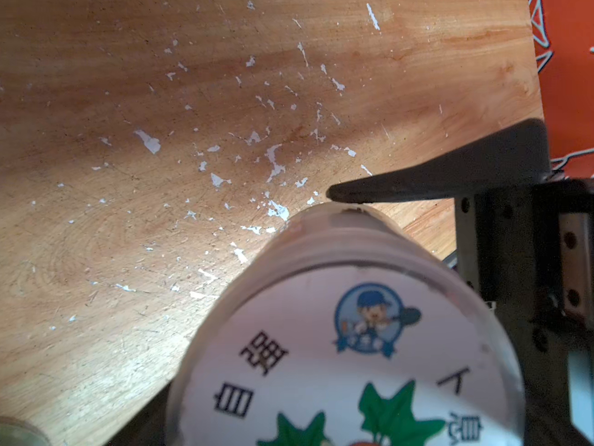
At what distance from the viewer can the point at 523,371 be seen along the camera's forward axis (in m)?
0.116

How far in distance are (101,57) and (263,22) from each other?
0.125 metres

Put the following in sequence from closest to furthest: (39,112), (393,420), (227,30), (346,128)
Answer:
(393,420) < (39,112) < (227,30) < (346,128)

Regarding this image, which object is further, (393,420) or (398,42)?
(398,42)

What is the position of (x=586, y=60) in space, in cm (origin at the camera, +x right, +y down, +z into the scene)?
(50.2, -26.4, 44.2)

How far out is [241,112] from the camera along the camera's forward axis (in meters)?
0.265

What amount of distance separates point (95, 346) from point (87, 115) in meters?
0.145

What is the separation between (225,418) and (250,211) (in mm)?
215

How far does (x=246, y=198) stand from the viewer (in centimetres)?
27.3

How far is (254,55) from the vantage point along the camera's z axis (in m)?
0.266

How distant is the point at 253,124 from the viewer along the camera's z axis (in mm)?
270

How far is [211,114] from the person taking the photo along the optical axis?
25.6 centimetres

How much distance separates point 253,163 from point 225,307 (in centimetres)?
21.5

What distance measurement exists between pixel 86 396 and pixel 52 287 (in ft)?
0.239

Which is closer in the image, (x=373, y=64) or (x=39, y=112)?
(x=39, y=112)

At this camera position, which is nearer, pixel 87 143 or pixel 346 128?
pixel 87 143

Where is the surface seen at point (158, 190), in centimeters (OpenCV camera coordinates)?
(-9.9, -2.4, 24.5)

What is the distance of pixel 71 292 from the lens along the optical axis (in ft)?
0.756

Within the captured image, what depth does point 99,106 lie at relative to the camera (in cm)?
22.6

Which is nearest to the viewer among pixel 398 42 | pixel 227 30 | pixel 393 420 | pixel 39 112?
pixel 393 420

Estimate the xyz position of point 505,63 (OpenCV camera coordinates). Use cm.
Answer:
(33.8, -24.2, 43.6)

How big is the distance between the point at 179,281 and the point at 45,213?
90 mm

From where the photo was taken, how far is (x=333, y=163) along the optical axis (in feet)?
1.013
